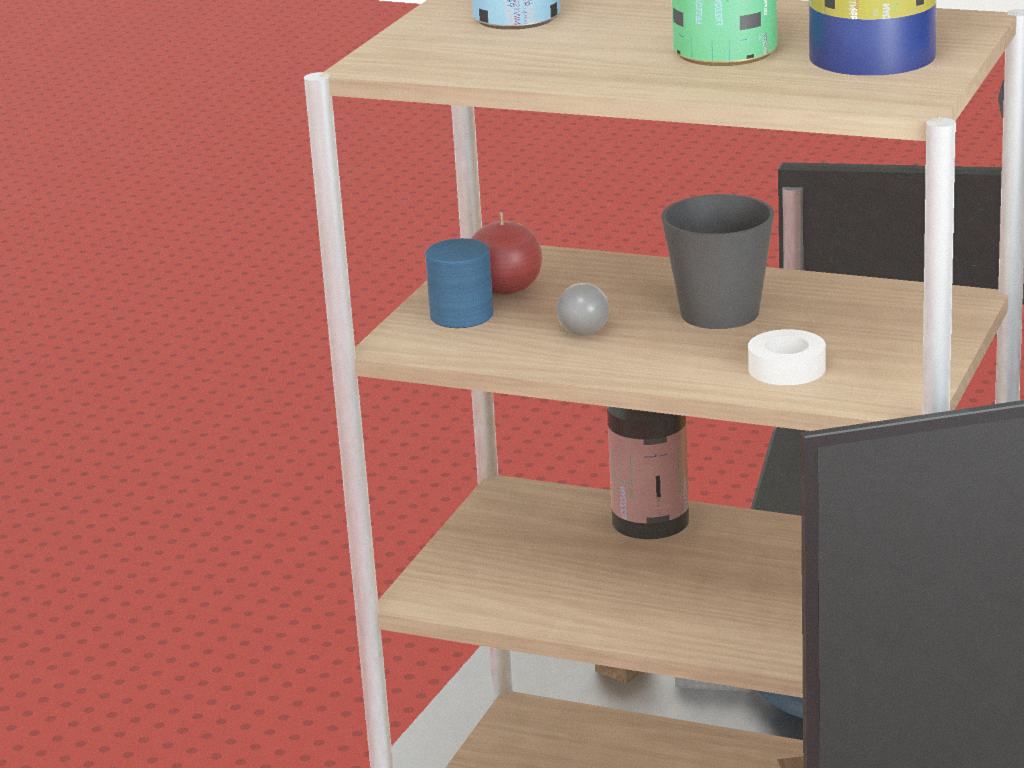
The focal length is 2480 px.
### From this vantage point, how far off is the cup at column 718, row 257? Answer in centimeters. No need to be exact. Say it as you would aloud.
one hundred eighty-three centimetres

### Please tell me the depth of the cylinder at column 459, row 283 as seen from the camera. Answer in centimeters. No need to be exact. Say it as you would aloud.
one hundred eighty-eight centimetres

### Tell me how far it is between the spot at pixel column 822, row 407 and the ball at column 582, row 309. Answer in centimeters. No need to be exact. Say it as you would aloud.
twenty-one centimetres

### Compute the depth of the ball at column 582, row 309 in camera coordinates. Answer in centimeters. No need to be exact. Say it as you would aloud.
one hundred eighty-five centimetres

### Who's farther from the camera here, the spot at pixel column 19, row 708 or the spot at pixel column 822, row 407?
the spot at pixel column 19, row 708

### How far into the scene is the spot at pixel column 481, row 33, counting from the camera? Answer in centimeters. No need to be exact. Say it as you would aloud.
one hundred eighty-four centimetres

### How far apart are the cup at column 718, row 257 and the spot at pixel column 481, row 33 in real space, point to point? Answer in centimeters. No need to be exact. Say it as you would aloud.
twenty-four centimetres

